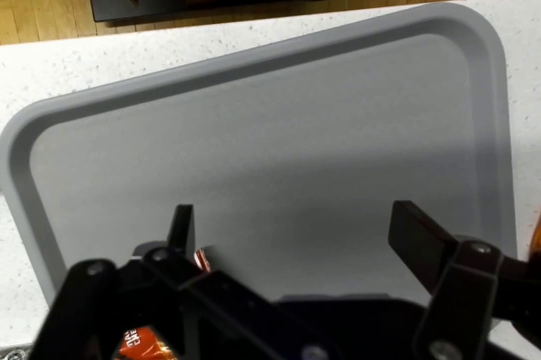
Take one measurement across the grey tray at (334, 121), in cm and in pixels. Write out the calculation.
Real span ≈ 40.9 cm
Edge pixels: (28, 252), (508, 132)
Apparent span = √((508 − 28)² + (252 − 132)²) = 495 px
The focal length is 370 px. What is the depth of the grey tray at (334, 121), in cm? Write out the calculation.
Distance = focal length × real span ÷ apparent span = 370 × 40.9 ÷ 495 = 30.6 cm
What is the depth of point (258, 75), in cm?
29.8
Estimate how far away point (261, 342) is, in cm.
7.2
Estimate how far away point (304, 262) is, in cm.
33.6
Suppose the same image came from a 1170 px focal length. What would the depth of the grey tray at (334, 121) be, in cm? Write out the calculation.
Distance = focal length × real span ÷ apparent span = 1170 × 40.9 ÷ 495 = 96.7 cm
